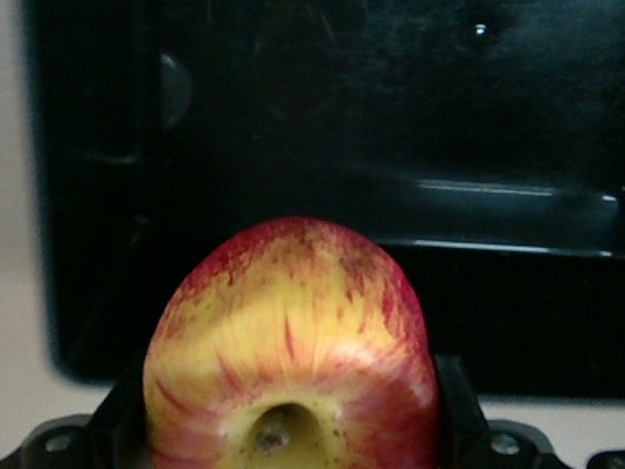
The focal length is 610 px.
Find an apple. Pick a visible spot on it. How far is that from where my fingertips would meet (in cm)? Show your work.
Where the fingertips would meet: pixel (298, 399), depth: about 16.4 cm
Apple: pixel (291, 381), depth: about 12.3 cm
Ahead = object depth - fingertip depth = 12.3 - 16.4 = -4.1 cm
Right of the fingertips: about 0.1 cm
Down from the fingertips: about -1.9 cm
Distance = sqrt(ahead^2 + right^2 + down^2) = sqrt((-4.1)^2 + 0.1^2 + (-1.9)^2) = 4.5 cm
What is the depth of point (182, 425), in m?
0.12
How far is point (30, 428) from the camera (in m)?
0.36
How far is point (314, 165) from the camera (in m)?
0.30
